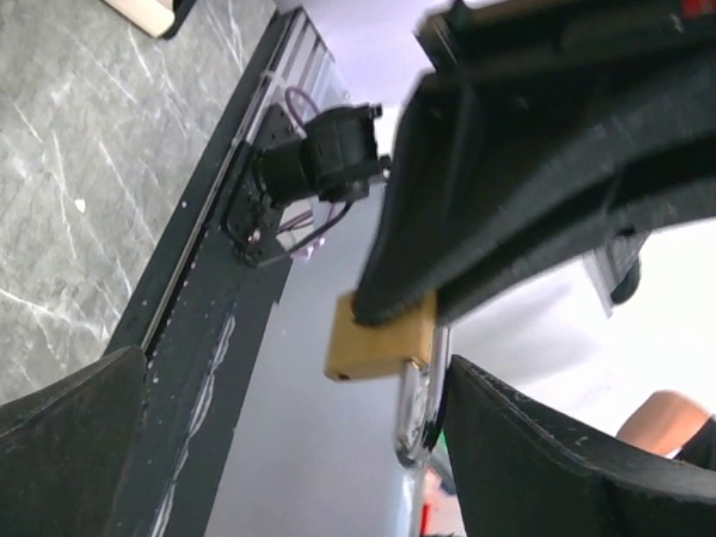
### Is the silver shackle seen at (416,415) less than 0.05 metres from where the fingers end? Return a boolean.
true

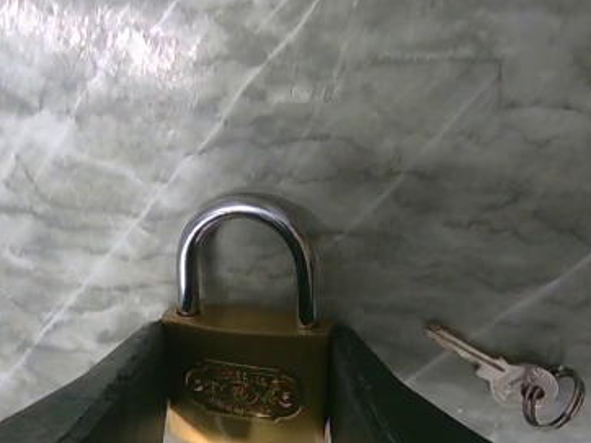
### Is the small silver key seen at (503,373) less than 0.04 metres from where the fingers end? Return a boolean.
false

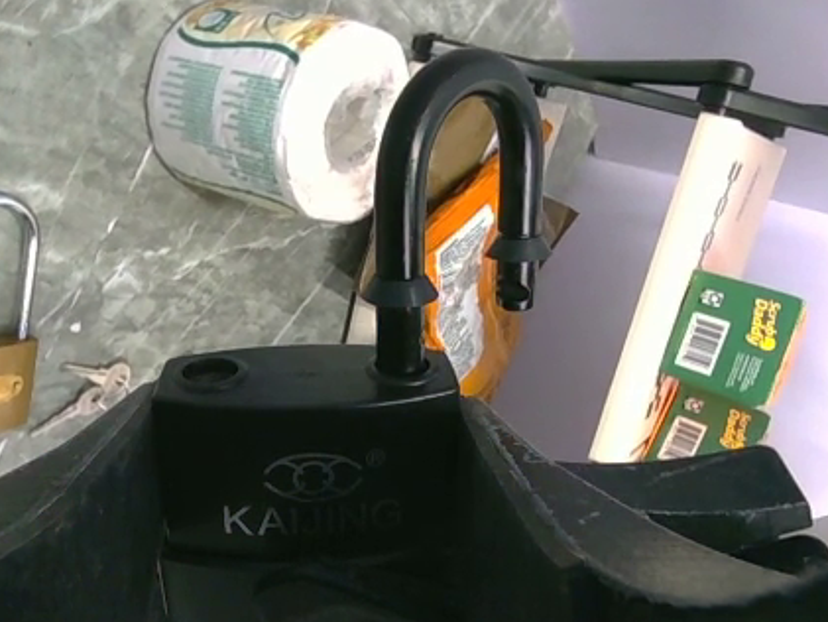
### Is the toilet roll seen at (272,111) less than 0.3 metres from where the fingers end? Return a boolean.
true

